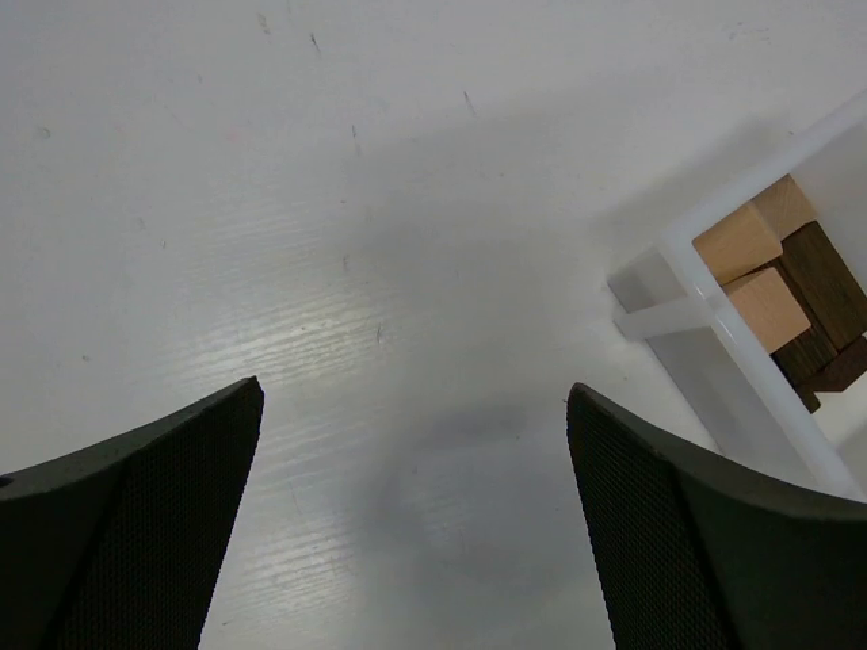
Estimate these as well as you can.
Measuring the gap starting at the gripper and ending at the dark block @ (835,297), which direction would the ruler point, from the camera's view, right or left?
Right.
If every pixel's x were replaced by width minus x, which side would the dark block @ (835,297) land on, right or left?
Left.
